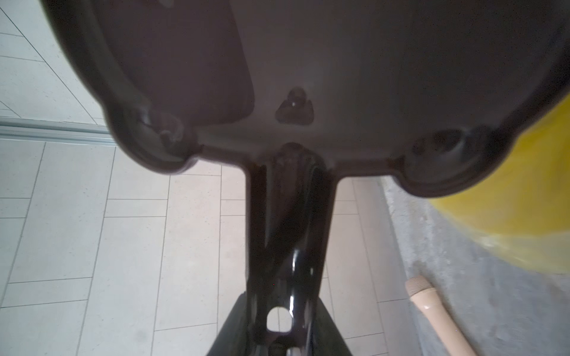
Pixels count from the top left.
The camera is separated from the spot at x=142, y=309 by 38.5 centimeters.
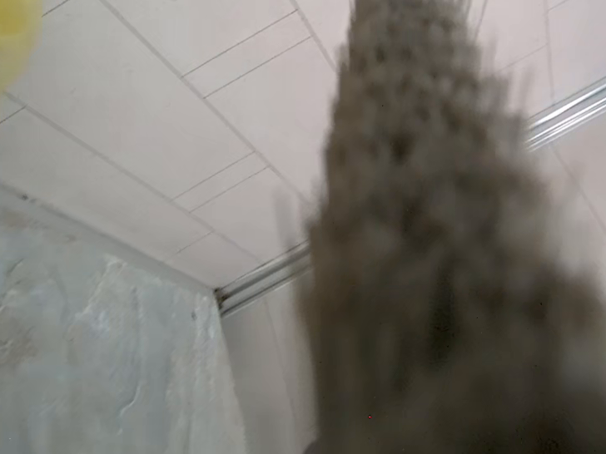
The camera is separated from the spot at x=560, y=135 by 78.9 centimeters.
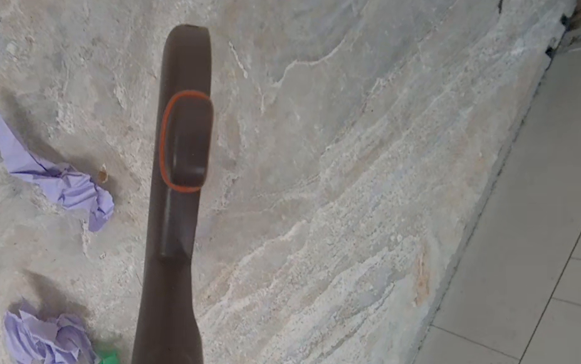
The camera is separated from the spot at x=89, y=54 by 26.7 centimeters.
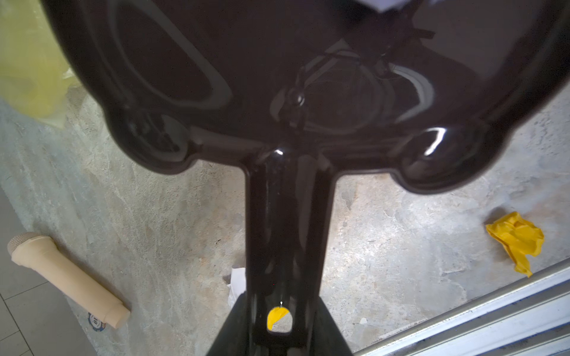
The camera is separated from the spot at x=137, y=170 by 28.7 centimeters.
